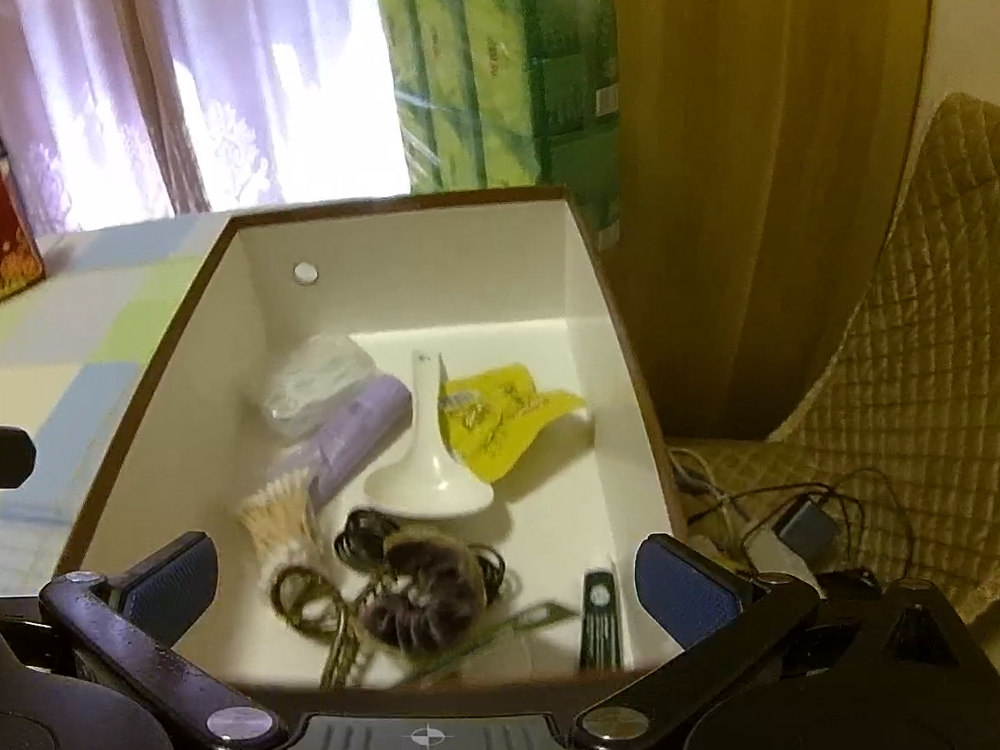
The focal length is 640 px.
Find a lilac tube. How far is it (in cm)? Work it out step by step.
Pixel: (335, 451)
Edges: (328, 420), (366, 459)
Apparent span = sqrt((366 - 328)^2 + (459 - 420)^2) = 54 px
Real span: about 3.4 cm
Depth = focal length * real span / apparent span = 640 * 3.4 / 54 = 40.3 cm
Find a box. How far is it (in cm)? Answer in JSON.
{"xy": [482, 281], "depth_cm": 47.2}
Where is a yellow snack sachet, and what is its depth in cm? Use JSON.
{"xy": [497, 412], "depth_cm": 39.4}
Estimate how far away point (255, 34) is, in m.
1.345
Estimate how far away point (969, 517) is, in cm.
43.0
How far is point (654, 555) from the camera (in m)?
0.122
